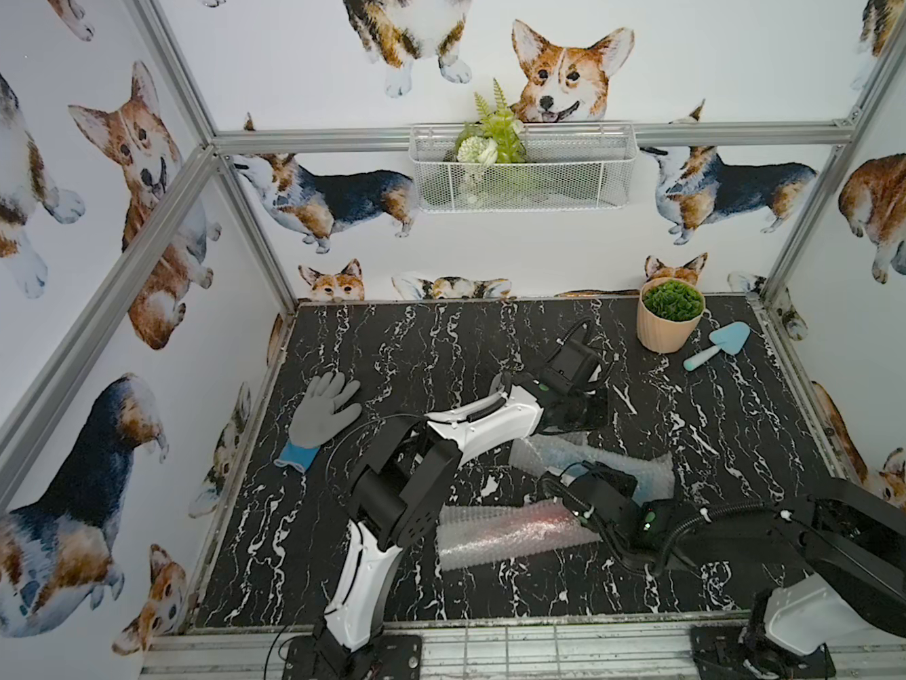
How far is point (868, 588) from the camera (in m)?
0.431
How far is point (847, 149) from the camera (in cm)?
96.2
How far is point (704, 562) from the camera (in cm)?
59.4
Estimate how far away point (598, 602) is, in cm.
80.7
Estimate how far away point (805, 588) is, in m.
0.588
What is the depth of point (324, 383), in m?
1.064
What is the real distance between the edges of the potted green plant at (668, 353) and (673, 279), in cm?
16.0
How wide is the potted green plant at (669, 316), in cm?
12.9
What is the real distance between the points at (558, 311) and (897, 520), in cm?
82.6
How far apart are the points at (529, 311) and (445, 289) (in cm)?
22.1
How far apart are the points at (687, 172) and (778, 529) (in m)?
0.769
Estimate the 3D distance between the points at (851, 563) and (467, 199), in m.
0.751
